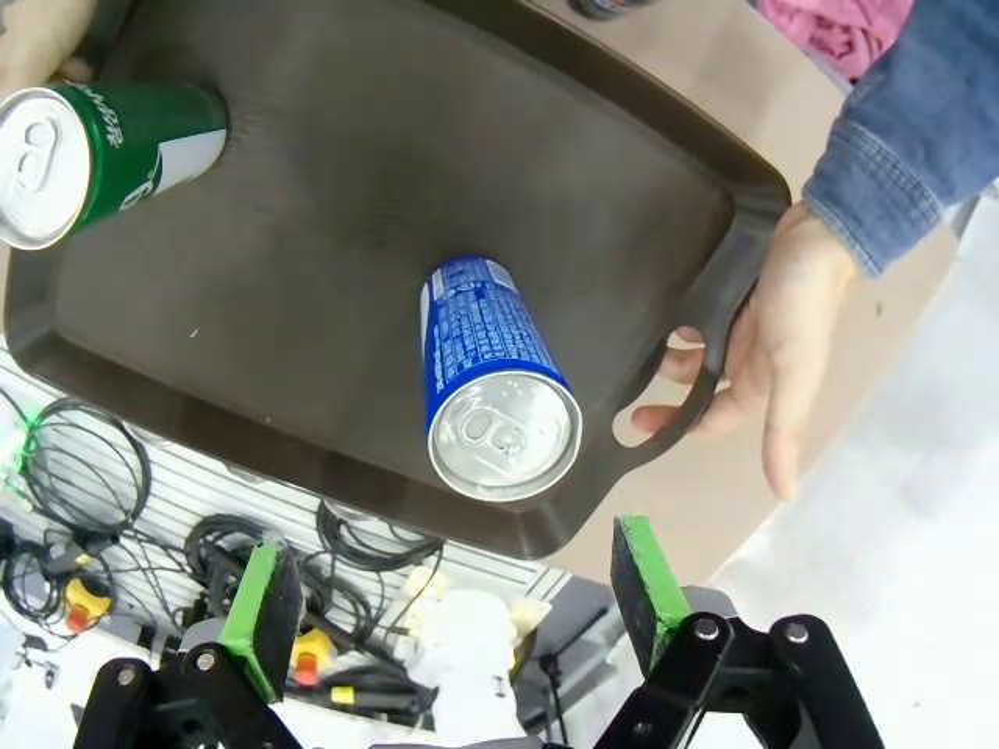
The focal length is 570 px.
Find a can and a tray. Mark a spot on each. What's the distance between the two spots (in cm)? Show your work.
Can: pixel (504, 417), depth ≈ 18.1 cm
Tray: pixel (238, 312), depth ≈ 28.2 cm
Offset in the image plane ≈ 15.2 cm
Depth offset = 28.2 - 18.1 = 10.1 cm
Distance = √(offset in the image plane² + depth offset²) = √(15.2² + 10.1²) = 18.2 cm
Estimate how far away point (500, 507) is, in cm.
38.0
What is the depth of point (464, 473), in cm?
18.8
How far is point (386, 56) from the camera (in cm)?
23.2
